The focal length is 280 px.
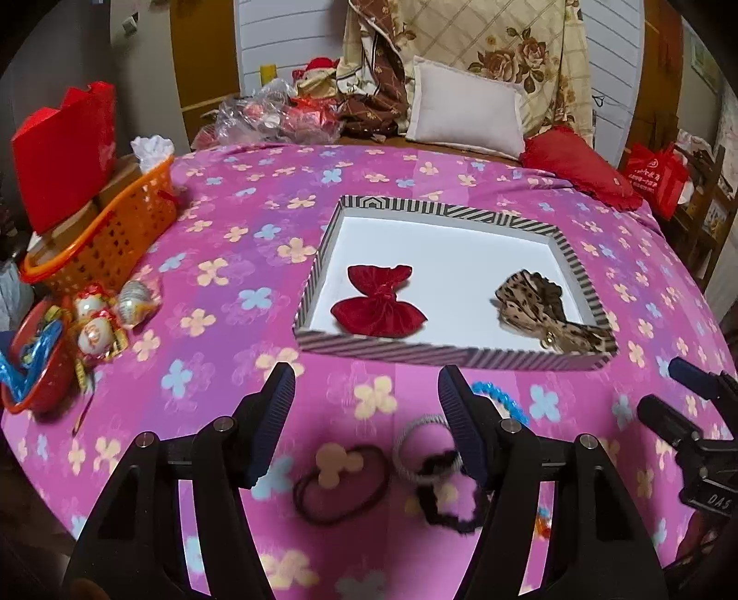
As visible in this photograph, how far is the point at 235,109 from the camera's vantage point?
0.630 metres

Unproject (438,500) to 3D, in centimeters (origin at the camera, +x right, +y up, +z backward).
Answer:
(5.4, -14.7, -16.9)

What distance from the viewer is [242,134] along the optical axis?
0.650m

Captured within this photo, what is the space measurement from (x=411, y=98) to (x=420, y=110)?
0.069m

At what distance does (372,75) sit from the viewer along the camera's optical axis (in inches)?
28.00

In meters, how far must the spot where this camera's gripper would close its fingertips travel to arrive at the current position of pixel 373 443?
0.103

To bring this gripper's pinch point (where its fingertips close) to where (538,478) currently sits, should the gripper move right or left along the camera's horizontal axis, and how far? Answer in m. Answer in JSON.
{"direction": "right", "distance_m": 0.044}

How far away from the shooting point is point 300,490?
17.4 cm

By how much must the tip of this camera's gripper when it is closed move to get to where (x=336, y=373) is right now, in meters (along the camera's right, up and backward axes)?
(-0.025, -0.027, -0.112)

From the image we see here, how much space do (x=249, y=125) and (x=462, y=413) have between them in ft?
2.986

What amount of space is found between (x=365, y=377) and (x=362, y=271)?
11.5cm

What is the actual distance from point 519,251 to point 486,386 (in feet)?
0.740

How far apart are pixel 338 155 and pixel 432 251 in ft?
1.276

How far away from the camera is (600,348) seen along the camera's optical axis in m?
0.224

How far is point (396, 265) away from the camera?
13.04 inches

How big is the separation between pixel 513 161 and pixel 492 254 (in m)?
0.632

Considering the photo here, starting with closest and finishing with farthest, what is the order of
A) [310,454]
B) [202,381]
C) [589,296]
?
[310,454]
[202,381]
[589,296]

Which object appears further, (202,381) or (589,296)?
(589,296)

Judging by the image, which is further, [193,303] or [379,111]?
[379,111]

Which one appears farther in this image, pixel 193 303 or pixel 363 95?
pixel 363 95

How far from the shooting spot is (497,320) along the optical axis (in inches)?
10.97

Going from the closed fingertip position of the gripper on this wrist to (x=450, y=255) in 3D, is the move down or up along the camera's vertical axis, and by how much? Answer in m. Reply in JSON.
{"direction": "up", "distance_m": 0.093}

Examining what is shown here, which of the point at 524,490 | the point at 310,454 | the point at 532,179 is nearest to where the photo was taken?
the point at 524,490

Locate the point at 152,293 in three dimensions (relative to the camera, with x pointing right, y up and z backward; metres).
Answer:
(-0.265, 0.011, -0.283)

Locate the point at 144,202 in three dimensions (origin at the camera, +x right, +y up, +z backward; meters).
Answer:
(-0.349, 0.157, -0.330)

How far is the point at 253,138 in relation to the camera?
67.7 centimetres

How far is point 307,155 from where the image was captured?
59.7cm
